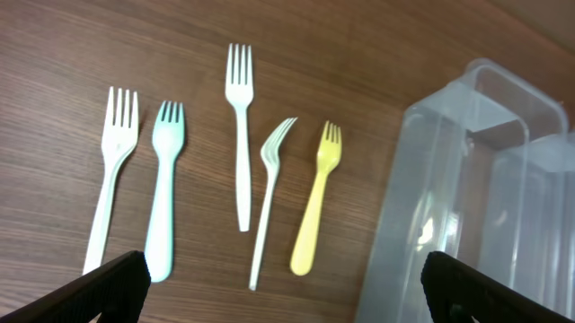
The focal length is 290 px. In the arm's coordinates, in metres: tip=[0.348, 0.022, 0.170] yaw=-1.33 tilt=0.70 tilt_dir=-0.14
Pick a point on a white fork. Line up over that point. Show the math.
White fork: at (238, 72)
Where the gripper would land: (225, 232)
Offset right in the image ≈ 0.005 m
Offset up in the image ≈ 0.157 m
Image right, in the arm's axes = (cos(yaw), sin(yaw)) = (cos(-1.33), sin(-1.33)) = (0.238, -0.971)
Image up, in the arm's axes = (-sin(yaw), cos(yaw)) = (0.971, 0.238)
Move = offset right · image right + offset up · image up = 0.005 · (0.238, -0.971) + 0.157 · (0.971, 0.238) = (0.154, 0.033) m
Target = tip + move = (0.348, 0.022) + (0.154, 0.033) = (0.502, 0.055) m
Length of the move = √(0.154² + 0.033²) = 0.157 m
Lined up already (within 0.02 m)? 0.157 ≥ 0.02, so no
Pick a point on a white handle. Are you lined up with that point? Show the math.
White handle: at (158, 251)
Where the gripper would land: (225, 232)
Offset right in the image ≈ -0.055 m
Offset up in the image ≈ -0.016 m
Image right, in the arm's axes = (cos(yaw), sin(yaw)) = (cos(-1.33), sin(-1.33)) = (0.238, -0.971)
Image up, in the arm's axes = (-sin(yaw), cos(yaw)) = (0.971, 0.238)
Move = offset right · image right + offset up · image up = -0.055 · (0.238, -0.971) + (-0.016) · (0.971, 0.238) = (-0.029, 0.050) m
Target = tip + move = (0.348, 0.022) + (-0.029, 0.050) = (0.319, 0.072) m
Length of the move = √((-0.029)² + 0.050²) = 0.058 m
Lined up (within 0.02 m)? 0.058 ≥ 0.02, so no
